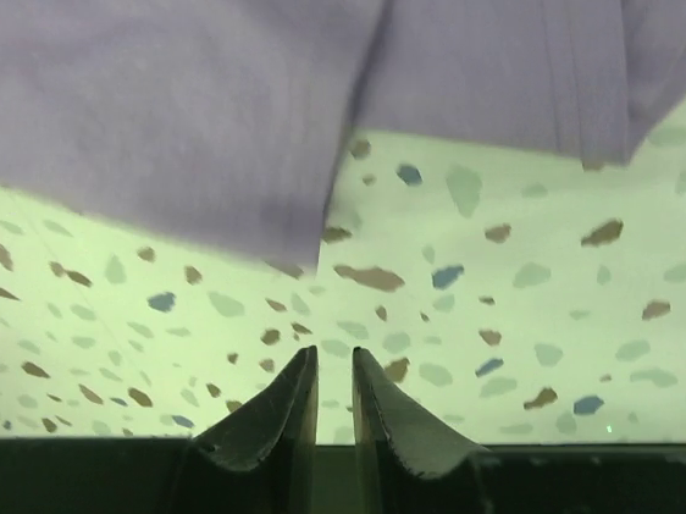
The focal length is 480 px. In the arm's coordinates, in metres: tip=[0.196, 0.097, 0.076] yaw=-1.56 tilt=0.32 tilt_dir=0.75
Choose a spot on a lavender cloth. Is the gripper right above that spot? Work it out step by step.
Lavender cloth: at (186, 119)
Going straight down, the gripper lands at: (371, 242)
Error right in the picture ≈ -0.074 m
Error up in the picture ≈ 0.048 m
Picture right, in the arm's axes = (cos(yaw), sin(yaw)) = (cos(-1.56), sin(-1.56)) = (0.011, -1.000)
Picture up, in the arm's axes = (-sin(yaw), cos(yaw)) = (1.000, 0.011)
Move = error right * picture right + error up * picture up = -0.074 * (0.011, -1.000) + 0.048 * (1.000, 0.011) = (0.047, 0.075) m
New position = tip + move = (0.196, 0.097) + (0.047, 0.075) = (0.243, 0.172) m
Distance to move = sqrt(0.047^2 + 0.075^2) = 0.089 m
Lined up (within 0.02 m)? 0.089 >= 0.02, so no
